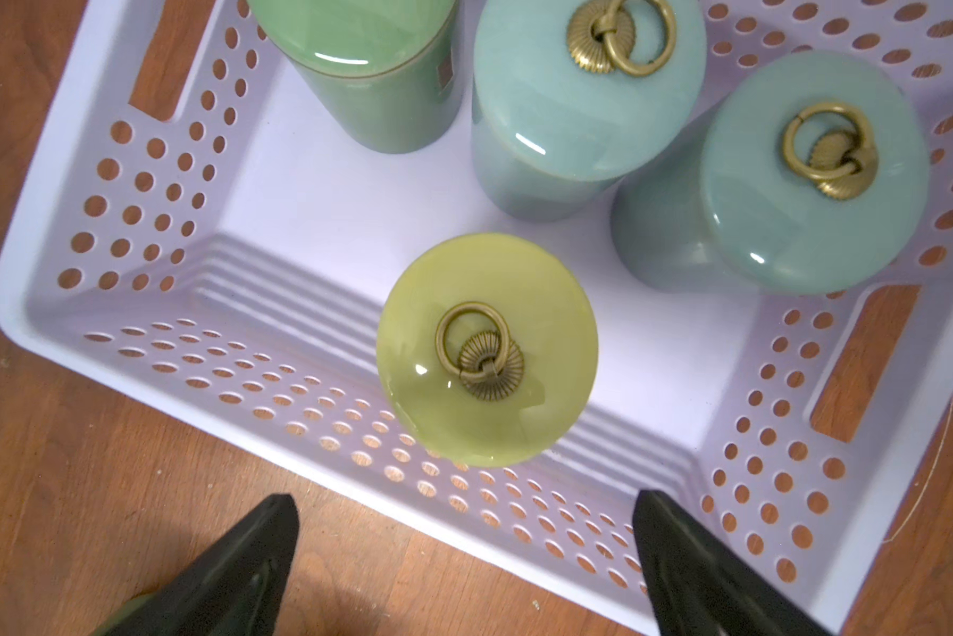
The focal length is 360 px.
Operator check: the lavender basket at pixel column 111, row 218 left or right of TCP?
[1] right
[2] left
=> 2
tell me up or down in the wrist image to point at the lavender basket at pixel column 111, row 218
[1] down
[2] up
=> 2
How much reach is still needed along the approach axis to get level with the lavender basket at pixel column 111, row 218?
[1] 8.6cm
[2] 4.6cm
=> 1
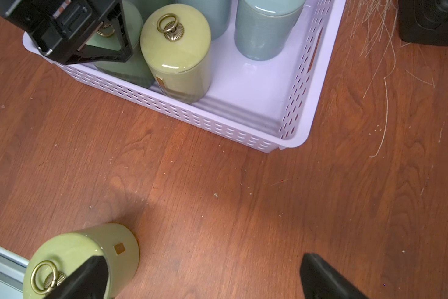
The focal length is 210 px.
Operator check: the yellow-green canister at pixel column 175, row 41 left or right of TCP?
[1] left
[2] right
=> 1
tell me up or down in the wrist image to point at the lavender basket at pixel column 239, row 125
[1] up
[2] down
=> 1
How much reach is still needed along the approach axis to get level with the olive canister at pixel column 75, row 253?
[1] 11.5cm
[2] 6.1cm
=> 2
